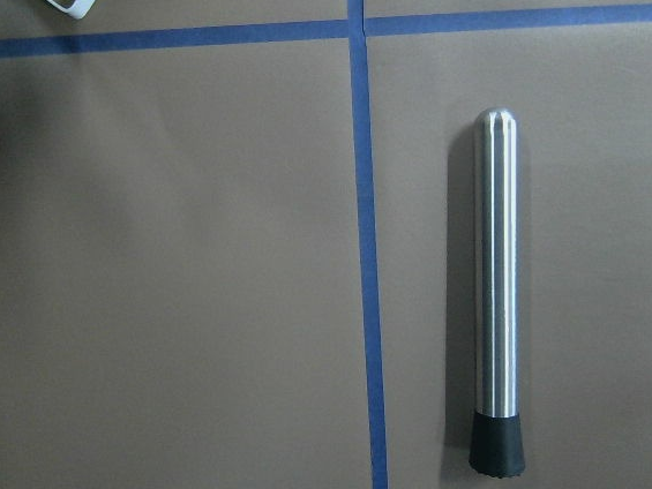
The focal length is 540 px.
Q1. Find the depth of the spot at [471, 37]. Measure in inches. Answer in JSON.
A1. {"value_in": 12.0}

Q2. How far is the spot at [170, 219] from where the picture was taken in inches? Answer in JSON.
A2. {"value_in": 12.3}

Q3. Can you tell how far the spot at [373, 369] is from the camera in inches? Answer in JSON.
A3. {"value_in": 12.8}

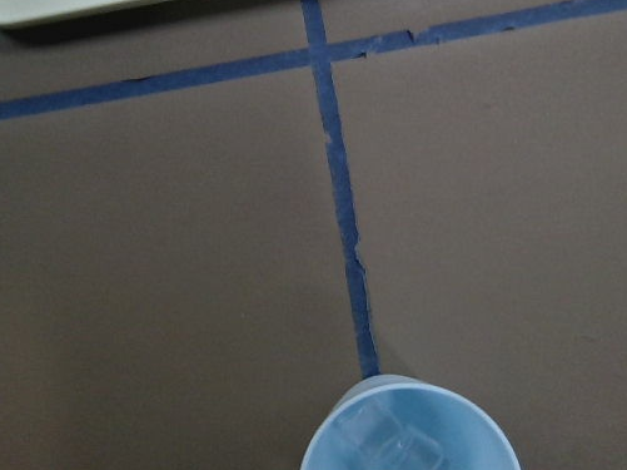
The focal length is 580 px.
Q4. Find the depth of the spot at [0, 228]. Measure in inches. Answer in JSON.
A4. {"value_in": 11.8}

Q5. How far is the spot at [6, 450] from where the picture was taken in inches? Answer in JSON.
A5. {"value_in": 11.5}

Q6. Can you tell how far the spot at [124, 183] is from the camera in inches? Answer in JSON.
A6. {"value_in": 11.8}

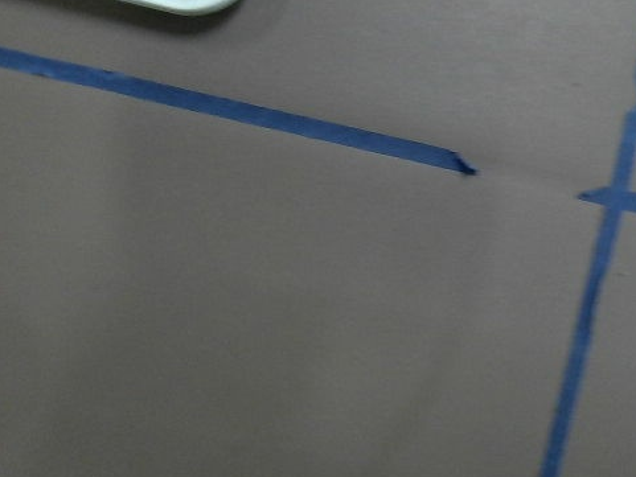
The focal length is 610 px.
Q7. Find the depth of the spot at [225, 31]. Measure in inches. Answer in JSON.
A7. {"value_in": 12.4}

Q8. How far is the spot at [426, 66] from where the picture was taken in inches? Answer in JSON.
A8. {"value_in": 12.2}

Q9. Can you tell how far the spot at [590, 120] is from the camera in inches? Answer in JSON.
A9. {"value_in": 12.1}

